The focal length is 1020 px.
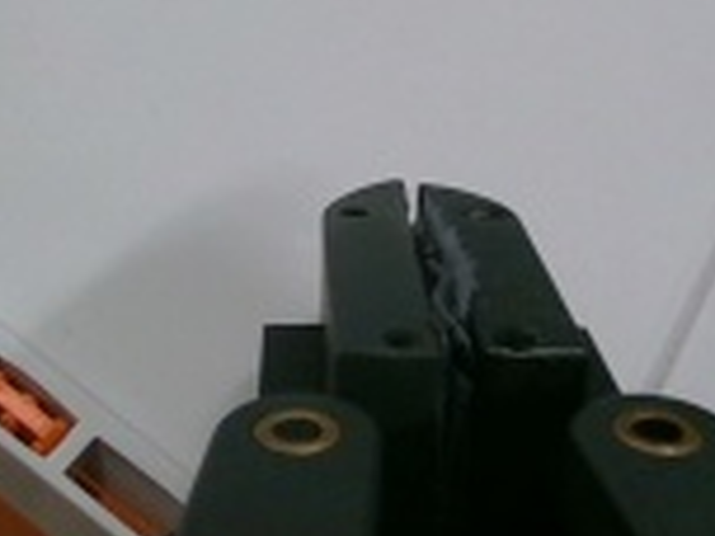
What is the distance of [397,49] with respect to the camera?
0.133m

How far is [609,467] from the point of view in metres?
0.068

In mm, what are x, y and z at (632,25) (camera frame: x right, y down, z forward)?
(40, -35, 150)

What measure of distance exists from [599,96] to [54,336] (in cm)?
8.1

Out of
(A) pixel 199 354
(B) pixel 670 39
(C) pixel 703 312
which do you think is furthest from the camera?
(B) pixel 670 39

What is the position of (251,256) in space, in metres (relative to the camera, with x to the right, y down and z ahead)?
(-0.011, -0.001, 0.110)

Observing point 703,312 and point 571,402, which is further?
point 703,312

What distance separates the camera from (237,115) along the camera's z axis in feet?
0.390

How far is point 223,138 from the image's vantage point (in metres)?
0.116

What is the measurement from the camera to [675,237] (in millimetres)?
132

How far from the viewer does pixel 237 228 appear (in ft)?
0.365

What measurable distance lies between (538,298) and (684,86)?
0.256ft

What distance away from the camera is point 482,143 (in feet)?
0.425

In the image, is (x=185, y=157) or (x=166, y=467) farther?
(x=185, y=157)

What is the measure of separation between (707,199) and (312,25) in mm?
57

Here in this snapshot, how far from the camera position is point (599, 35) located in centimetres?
14.7

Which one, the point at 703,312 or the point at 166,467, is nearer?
the point at 166,467

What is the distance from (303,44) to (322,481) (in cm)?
7.5

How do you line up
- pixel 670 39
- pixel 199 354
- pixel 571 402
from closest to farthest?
pixel 571 402 → pixel 199 354 → pixel 670 39

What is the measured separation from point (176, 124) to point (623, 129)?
2.41 inches

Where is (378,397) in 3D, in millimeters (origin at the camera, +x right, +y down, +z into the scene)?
(1, 9, 75)

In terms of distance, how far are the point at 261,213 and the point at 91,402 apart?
0.030 m

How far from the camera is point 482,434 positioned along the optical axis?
0.255ft
